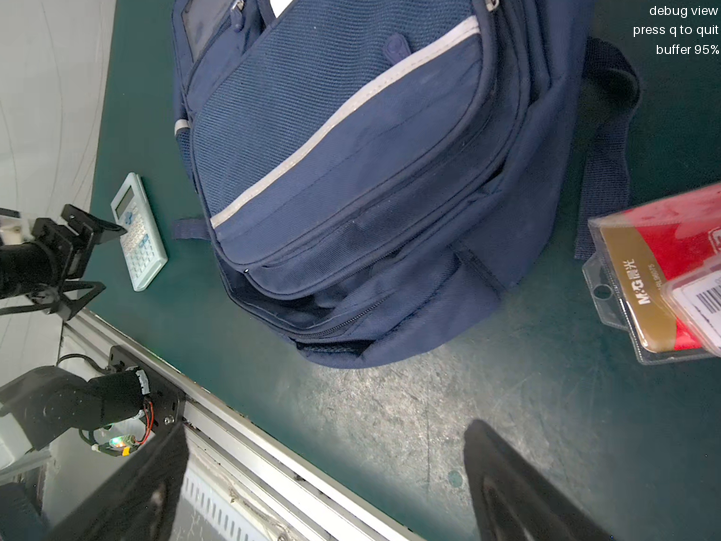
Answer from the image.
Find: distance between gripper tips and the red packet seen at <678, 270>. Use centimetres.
approximately 22.8 cm
